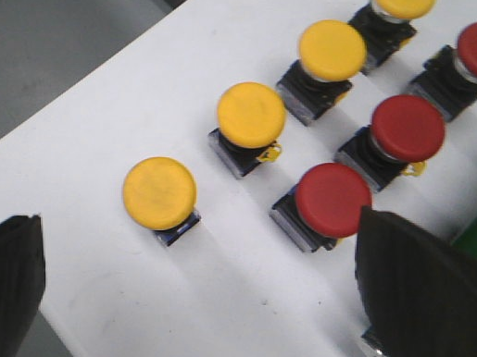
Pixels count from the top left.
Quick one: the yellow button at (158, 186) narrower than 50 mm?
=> Yep.
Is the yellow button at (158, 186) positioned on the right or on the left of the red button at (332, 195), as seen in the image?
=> Left.
